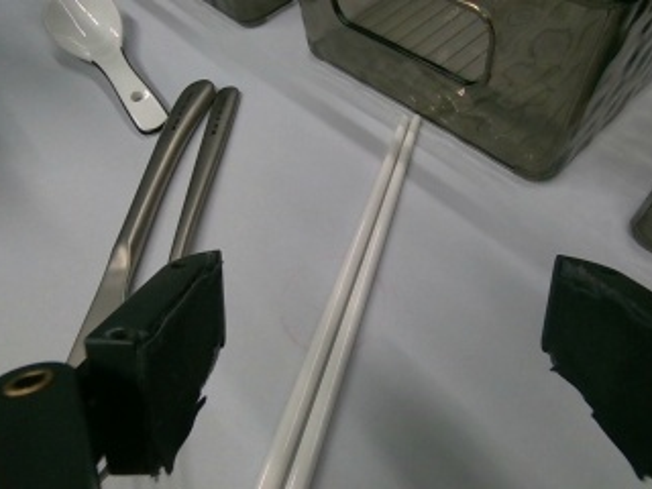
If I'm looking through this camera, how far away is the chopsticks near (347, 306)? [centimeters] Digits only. 15.8
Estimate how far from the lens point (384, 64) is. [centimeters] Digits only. 19.9
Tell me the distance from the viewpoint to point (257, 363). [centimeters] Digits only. 15.4
